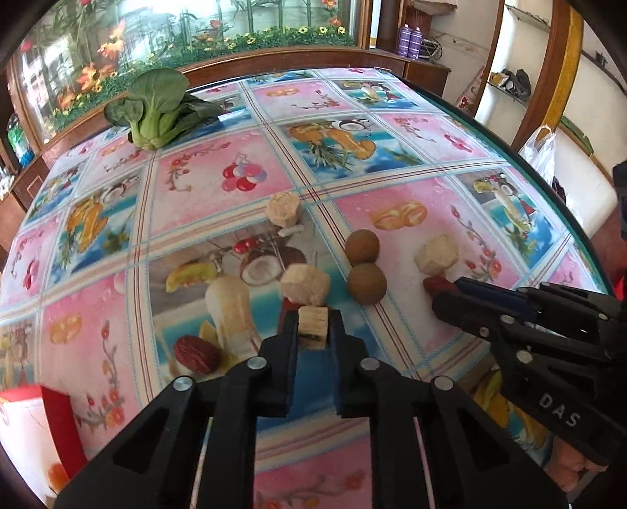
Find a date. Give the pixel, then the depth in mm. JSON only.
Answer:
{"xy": [196, 354], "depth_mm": 104}

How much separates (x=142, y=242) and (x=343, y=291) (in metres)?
0.154

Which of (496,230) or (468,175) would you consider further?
(468,175)

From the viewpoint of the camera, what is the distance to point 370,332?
12.5cm

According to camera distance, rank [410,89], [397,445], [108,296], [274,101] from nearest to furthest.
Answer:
[397,445] < [108,296] < [274,101] < [410,89]

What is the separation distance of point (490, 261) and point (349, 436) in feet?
0.531

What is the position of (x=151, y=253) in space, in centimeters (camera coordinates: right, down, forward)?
(-11.7, -0.4, 14.9)

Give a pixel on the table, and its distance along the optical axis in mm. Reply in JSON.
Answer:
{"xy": [412, 129], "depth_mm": 267}

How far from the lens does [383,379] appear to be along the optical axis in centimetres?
6.9

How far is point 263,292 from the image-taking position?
136 millimetres

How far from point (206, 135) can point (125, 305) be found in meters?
0.215

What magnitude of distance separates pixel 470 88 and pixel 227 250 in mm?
1473

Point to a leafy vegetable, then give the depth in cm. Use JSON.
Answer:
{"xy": [157, 105], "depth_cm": 19.4}

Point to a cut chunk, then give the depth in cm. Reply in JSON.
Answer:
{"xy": [283, 209], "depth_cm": 15.4}

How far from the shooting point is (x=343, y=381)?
0.072m

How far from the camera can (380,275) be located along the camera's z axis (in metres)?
0.128

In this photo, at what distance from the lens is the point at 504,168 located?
0.240 m

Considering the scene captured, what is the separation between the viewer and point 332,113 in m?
0.276

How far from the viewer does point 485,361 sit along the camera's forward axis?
11.1cm

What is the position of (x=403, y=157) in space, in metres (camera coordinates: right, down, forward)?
(0.095, -0.104, 0.222)

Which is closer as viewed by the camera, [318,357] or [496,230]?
[318,357]
